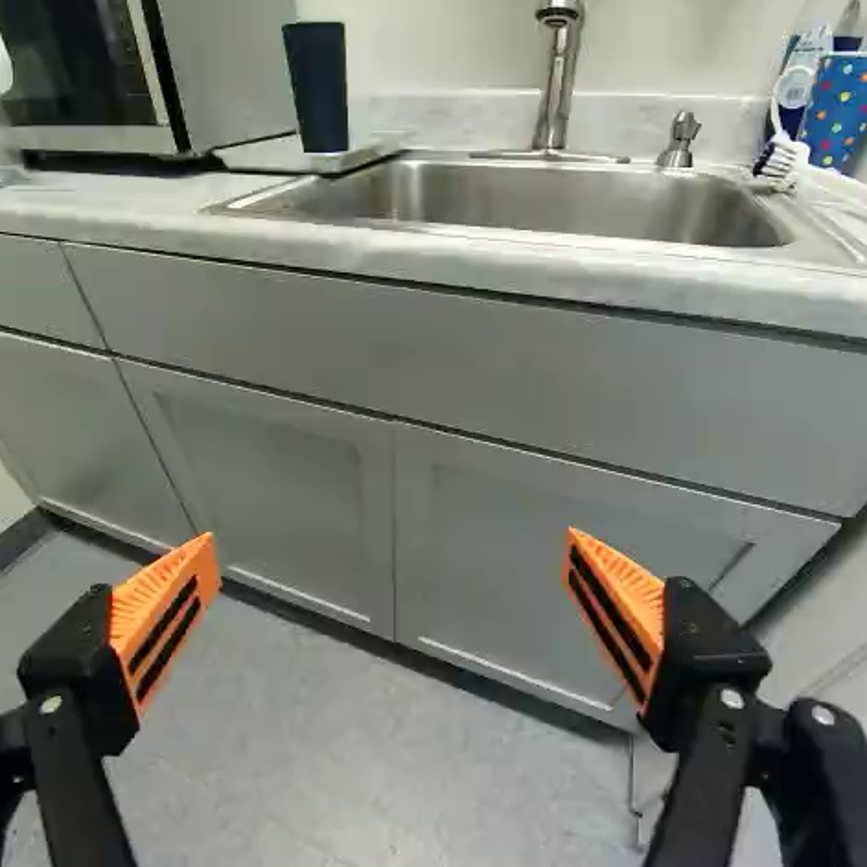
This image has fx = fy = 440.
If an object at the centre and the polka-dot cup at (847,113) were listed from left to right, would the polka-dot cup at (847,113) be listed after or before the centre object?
After.
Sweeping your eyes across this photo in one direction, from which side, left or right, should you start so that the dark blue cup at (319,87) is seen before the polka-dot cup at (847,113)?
Left.
